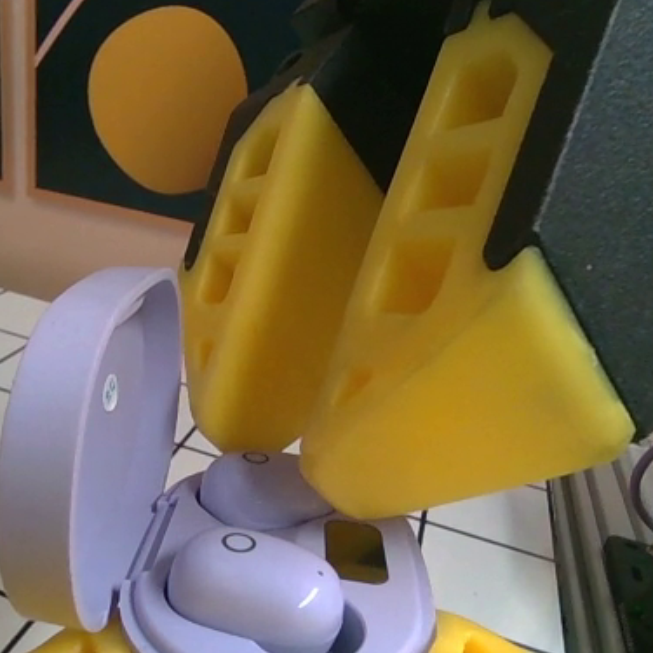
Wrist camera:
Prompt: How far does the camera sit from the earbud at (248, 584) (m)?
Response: Estimated at 0.078 metres.

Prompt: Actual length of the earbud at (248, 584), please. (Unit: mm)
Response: That's around 21 millimetres.

